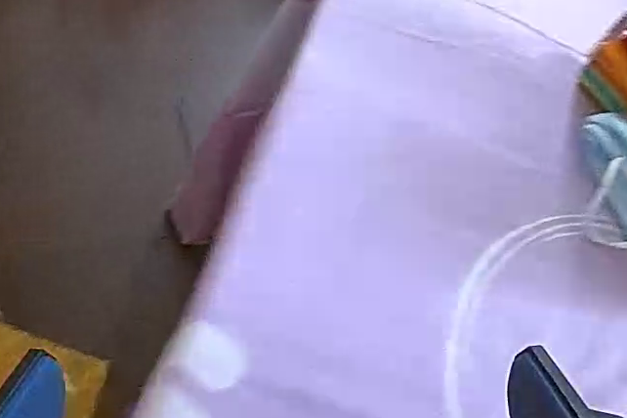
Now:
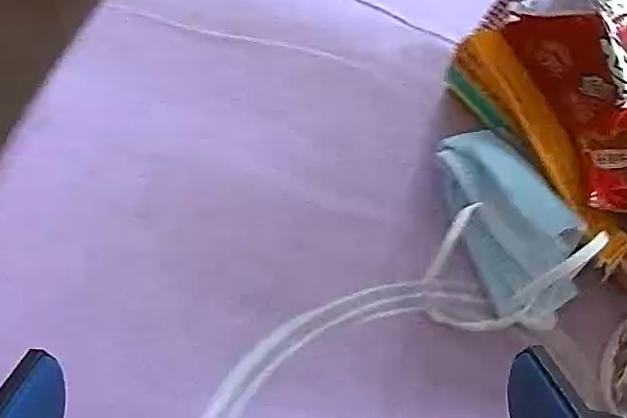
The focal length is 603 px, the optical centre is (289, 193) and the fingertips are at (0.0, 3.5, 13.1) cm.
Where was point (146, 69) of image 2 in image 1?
[373, 57]
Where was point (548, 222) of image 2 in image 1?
out of view
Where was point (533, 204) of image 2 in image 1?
out of view
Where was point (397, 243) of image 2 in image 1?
[562, 187]
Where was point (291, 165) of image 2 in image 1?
[482, 132]
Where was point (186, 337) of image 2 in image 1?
[436, 245]
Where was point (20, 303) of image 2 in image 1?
[311, 221]
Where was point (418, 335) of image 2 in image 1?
[583, 251]
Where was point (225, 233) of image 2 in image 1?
[450, 177]
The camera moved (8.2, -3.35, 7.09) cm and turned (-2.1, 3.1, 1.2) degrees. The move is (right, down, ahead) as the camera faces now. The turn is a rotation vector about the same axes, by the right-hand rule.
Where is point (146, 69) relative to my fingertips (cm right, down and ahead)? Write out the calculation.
Same point in image 1: (373, 57)
Lens distortion: small
Without the rotation = (373, 57) rotated by (2.1, -3.1, -1.2) degrees = (337, 33)
Parallax in x = 337 − 146 = 191 px
Pixels from centre = 337 − 289 = 48 px
Depth = (focal length × move right − pixels from centre × move ahead) / parallax = (603 × 8.2 − 48 × 7.09) / 191 = (4944.6 − 340.32) / 191 = 4604.28 / 191 = 24.1 cm
Right of the camera ≈ -5.9 cm
Down from the camera ≈ -5.1 cm
From the fingertips = (right, down, depth) − fingertips = (-5.9, -5.1, 24.1) − (0.0, 3.5, 13.1) = (-5.9, -8.6, 11.0) cm
Is that point where the fingertips would close? no
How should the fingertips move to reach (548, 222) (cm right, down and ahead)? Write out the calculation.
Same point in image 1: out of view, so can't triangulate
Depth by eye ≈ 19.6 cm
Right of the camera ≈ 9.0 cm
Down from the camera ≈ 1.0 cm
From the fingertips = (right, down, depth) − fingertips = (9.0, 1.0, 19.6) − (0.0, 3.5, 13.1) = (9.0, -2.5, 6.5) cm
Is that point where the fingertips would close? no
